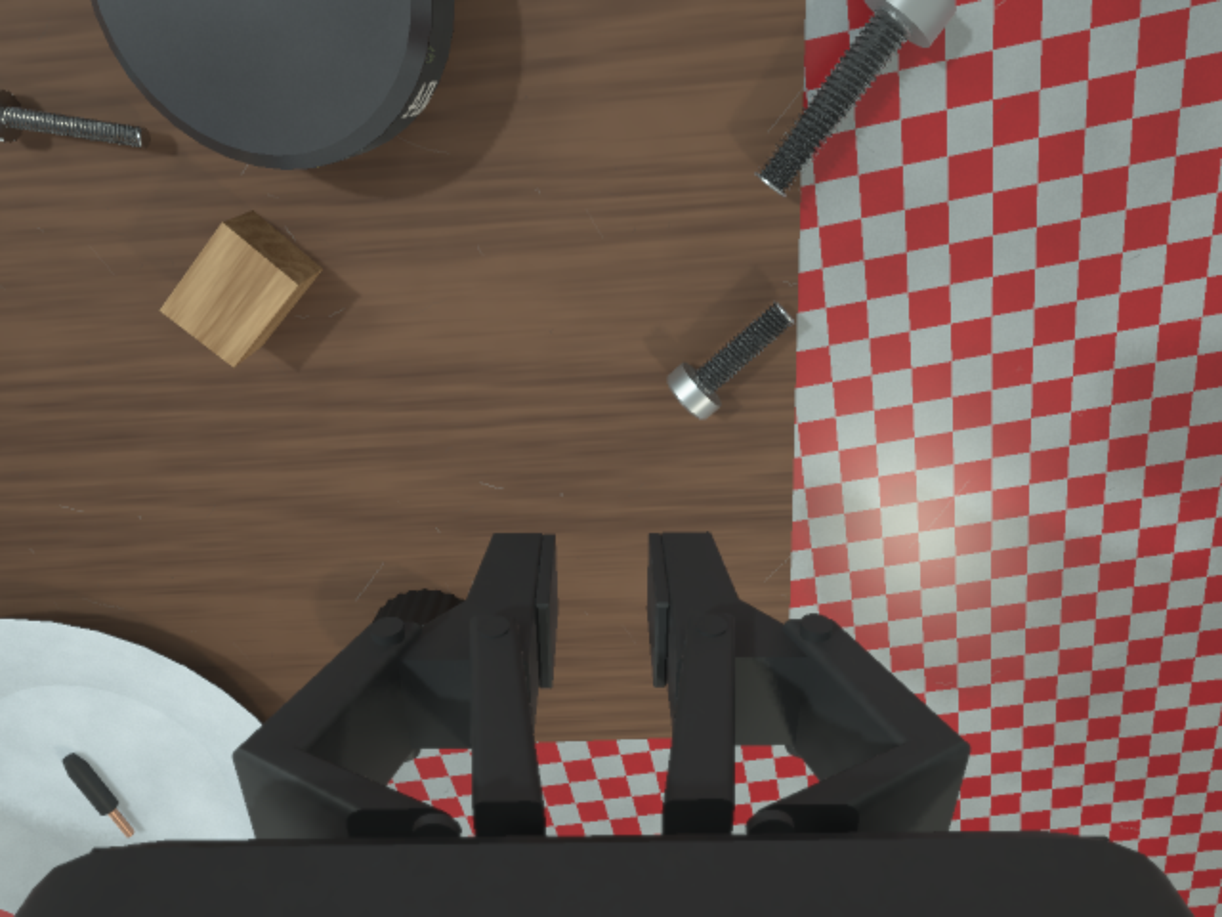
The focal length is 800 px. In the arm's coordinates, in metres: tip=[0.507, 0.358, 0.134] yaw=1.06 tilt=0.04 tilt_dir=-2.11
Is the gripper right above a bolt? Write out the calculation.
Bolt: at (726, 363)
Spot straight below the gripper: (618, 342)
Offset right in the picture ≈ 0.034 m
Offset up in the picture ≈ -0.003 m
Picture right, in the arm's axes = (cos(yaw), sin(yaw)) = (cos(1.06), sin(1.06)) = (0.489, 0.872)
Picture up, in the arm's axes = (-sin(yaw), cos(yaw)) = (-0.872, 0.489)
Move = offset right × picture right + offset up × picture up = 0.034 × (0.489, 0.872) + (-0.003) × (-0.872, 0.489) = (0.019, 0.028) m
Target = tip + move = (0.507, 0.358) + (0.019, 0.028) = (0.526, 0.386) m
Length of the move = √(0.019² + 0.028²) = 0.034 m
Lined up (within 0.02 m)? 0.034 ≥ 0.02, so no
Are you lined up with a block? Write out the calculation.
Block: at (241, 287)
Spot straight below the gripper: (618, 342)
Offset right in the picture ≈ -0.112 m
Offset up in the picture ≈ 0.022 m
Picture right, in the arm's axes = (cos(yaw), sin(yaw)) = (cos(1.06), sin(1.06)) = (0.489, 0.872)
Picture up, in the arm's axes = (-sin(yaw), cos(yaw)) = (-0.872, 0.489)
Move = offset right × picture right + offset up × picture up = -0.112 × (0.489, 0.872) + 0.022 × (-0.872, 0.489) = (-0.074, -0.087) m
Target = tip + move = (0.507, 0.358) + (-0.074, -0.087) = (0.433, 0.271) m
Length of the move = √((-0.074)² + (-0.087)²) = 0.114 m
Lined up (within 0.02 m)? 0.114 ≥ 0.02, so no
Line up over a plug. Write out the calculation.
Plug: at (96, 791)
Spot straight below the gripper: (618, 342)
Offset right in the picture ≈ -0.228 m
Offset up in the picture ≈ -0.205 m
Picture right, in the arm's axes = (cos(yaw), sin(yaw)) = (cos(1.06), sin(1.06)) = (0.489, 0.872)
Picture up, in the arm's axes = (-sin(yaw), cos(yaw)) = (-0.872, 0.489)
Move = offset right × picture right + offset up × picture up = -0.228 × (0.489, 0.872) + (-0.205) × (-0.872, 0.489) = (0.067, -0.299) m
Target = tip + move = (0.507, 0.358) + (0.067, -0.299) = (0.574, 0.059) m
Length of the move = √(0.067² + (-0.299)²) = 0.306 m
Already lined up (within 0.02 m)? 0.306 ≥ 0.02, so no
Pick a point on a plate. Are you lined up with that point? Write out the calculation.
Plate: at (125, 740)
Spot straight below the gripper: (618, 342)
Offset right in the picture ≈ -0.213 m
Offset up in the picture ≈ -0.180 m
Picture right, in the arm's axes = (cos(yaw), sin(yaw)) = (cos(1.06), sin(1.06)) = (0.489, 0.872)
Picture up, in the arm's axes = (-sin(yaw), cos(yaw)) = (-0.872, 0.489)
Move = offset right × picture right + offset up × picture up = -0.213 × (0.489, 0.872) + (-0.180) × (-0.872, 0.489) = (0.053, -0.274) m
Target = tip + move = (0.507, 0.358) + (0.053, -0.274) = (0.560, 0.084) m
Length of the move = √(0.053² + (-0.274)²) = 0.279 m
Lined up (within 0.02 m)? 0.279 ≥ 0.02, so no
